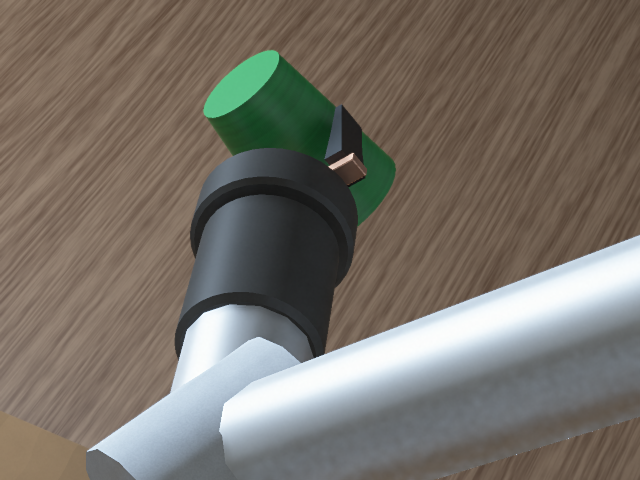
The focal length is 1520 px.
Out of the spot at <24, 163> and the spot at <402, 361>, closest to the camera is the spot at <402, 361>.
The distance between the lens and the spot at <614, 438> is seven feet.
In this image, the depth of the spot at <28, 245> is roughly eight feet.
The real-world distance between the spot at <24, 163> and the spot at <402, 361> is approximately seven feet.
